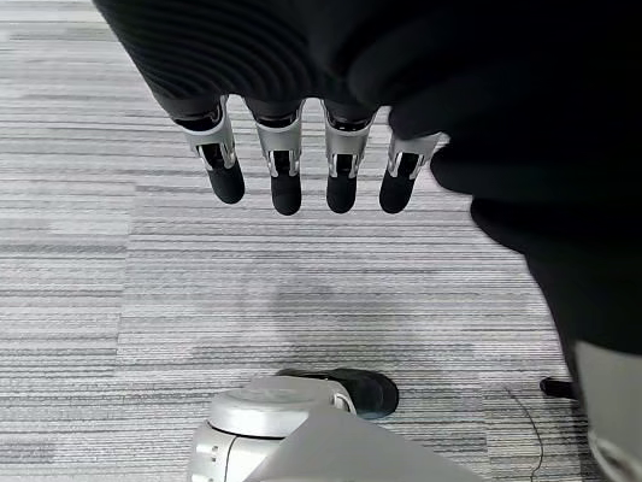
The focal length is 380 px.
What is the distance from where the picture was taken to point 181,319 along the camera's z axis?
1.723 ft

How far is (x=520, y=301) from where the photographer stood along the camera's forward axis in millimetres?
580

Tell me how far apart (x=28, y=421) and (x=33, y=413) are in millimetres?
10

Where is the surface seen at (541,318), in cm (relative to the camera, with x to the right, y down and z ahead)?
(33.1, 11.8, 57.5)

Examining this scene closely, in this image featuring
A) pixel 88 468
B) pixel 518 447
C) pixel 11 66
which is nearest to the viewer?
pixel 88 468

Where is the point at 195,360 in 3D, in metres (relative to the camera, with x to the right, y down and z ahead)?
(-0.176, 0.168, 0.510)

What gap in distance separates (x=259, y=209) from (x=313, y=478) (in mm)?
490

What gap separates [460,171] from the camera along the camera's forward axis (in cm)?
9.0

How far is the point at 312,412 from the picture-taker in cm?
28.3

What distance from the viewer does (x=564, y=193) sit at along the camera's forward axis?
0.252ft

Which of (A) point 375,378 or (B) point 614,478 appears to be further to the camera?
(A) point 375,378

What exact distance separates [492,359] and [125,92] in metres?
0.717

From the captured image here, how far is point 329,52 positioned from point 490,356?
0.574m

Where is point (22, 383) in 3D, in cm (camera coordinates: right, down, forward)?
(-40.3, 19.2, 48.0)

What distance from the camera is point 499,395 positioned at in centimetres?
53.4

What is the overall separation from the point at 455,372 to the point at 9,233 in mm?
684

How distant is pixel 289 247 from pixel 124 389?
11.98 inches

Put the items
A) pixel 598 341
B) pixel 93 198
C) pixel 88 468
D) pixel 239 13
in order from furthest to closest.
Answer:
1. pixel 93 198
2. pixel 88 468
3. pixel 598 341
4. pixel 239 13

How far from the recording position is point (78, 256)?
0.542 metres

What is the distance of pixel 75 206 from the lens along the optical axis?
0.566m

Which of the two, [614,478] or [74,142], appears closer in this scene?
[614,478]

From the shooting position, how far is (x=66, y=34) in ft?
2.197

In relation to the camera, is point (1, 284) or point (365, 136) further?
point (1, 284)
